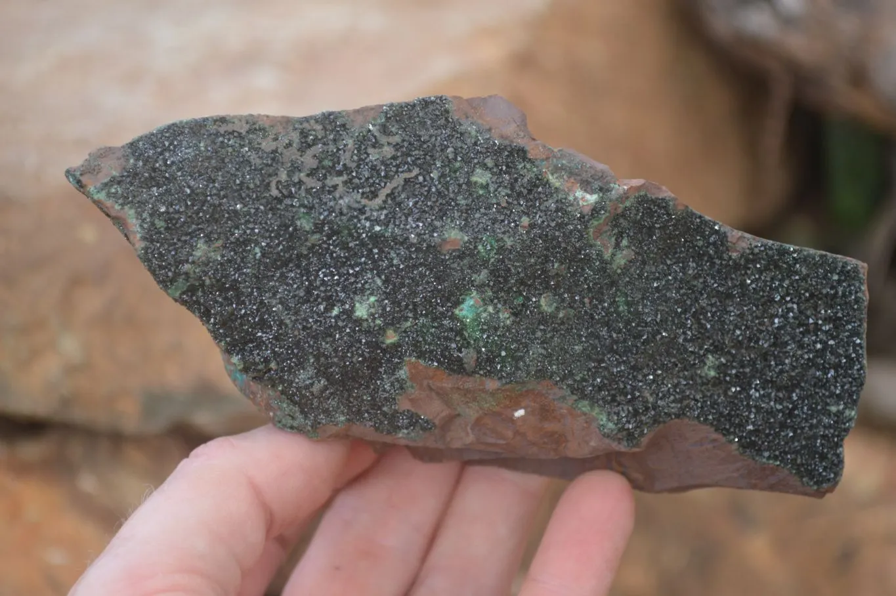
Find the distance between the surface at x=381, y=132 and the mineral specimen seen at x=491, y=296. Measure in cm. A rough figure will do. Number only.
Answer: 3
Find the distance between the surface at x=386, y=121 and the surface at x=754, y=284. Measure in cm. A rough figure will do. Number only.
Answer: 7
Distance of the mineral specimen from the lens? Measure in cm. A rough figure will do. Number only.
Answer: 20
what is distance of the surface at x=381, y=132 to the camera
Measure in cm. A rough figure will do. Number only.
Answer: 20
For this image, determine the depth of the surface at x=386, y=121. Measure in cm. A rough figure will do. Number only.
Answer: 20
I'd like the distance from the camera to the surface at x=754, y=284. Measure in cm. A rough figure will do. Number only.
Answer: 20
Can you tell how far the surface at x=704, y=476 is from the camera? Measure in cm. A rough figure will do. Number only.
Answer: 21
